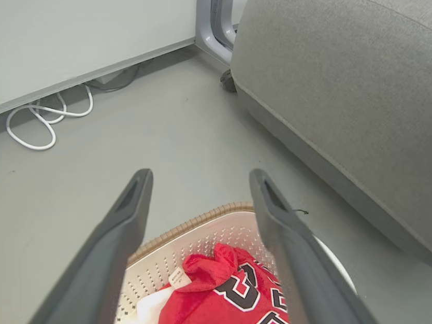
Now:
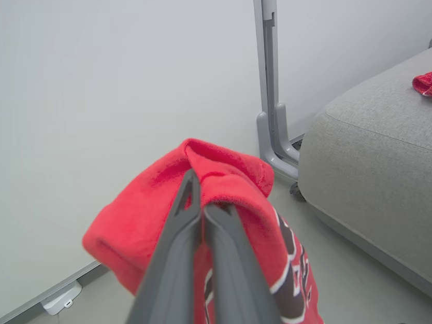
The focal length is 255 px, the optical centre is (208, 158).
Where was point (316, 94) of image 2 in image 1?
out of view
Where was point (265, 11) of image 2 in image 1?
out of view
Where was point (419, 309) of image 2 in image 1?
[318, 200]
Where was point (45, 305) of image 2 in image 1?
out of view
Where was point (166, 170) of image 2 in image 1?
moved
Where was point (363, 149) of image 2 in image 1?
[315, 6]
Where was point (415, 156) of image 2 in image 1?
[371, 16]
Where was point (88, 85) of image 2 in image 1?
out of view
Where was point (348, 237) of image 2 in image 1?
[270, 125]
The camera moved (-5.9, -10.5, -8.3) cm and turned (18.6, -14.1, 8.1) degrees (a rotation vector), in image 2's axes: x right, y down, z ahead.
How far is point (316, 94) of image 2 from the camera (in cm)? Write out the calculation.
Same point in image 1: out of view, so can't triangulate
Depth ~ 88.6 cm
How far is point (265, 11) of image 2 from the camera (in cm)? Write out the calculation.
Same point in image 1: out of view, so can't triangulate
Depth ~ 64.5 cm
